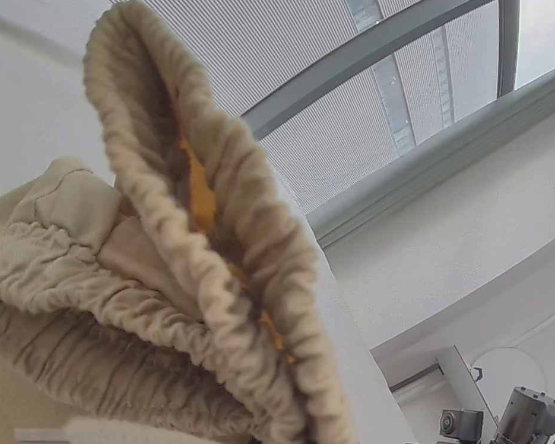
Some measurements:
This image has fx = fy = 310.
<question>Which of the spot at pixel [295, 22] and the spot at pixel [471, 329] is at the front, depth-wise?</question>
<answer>The spot at pixel [295, 22].</answer>
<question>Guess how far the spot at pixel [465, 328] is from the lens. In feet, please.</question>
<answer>6.9 ft.</answer>
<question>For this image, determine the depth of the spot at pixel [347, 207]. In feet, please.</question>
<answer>6.2 ft.</answer>
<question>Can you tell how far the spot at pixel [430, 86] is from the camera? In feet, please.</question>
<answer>5.1 ft.</answer>
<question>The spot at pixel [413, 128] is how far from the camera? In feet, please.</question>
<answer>5.8 ft.</answer>
